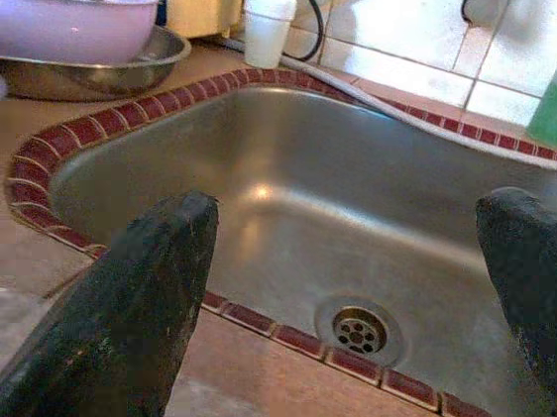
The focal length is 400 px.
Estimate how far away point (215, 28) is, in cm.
43.5
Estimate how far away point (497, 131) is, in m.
0.42
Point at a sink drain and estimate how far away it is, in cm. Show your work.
Position in the image: (351, 323)
Endpoints: (318, 309), (401, 343)
Apparent size = sqrt((401 - 318)**2 + (343 - 309)**2) = 90 px
Real size ~ 8.0 cm
Depth = focal length * real size / apparent size = 400 * 8.0 / 90 = 35.6 cm
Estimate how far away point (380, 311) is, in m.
0.38
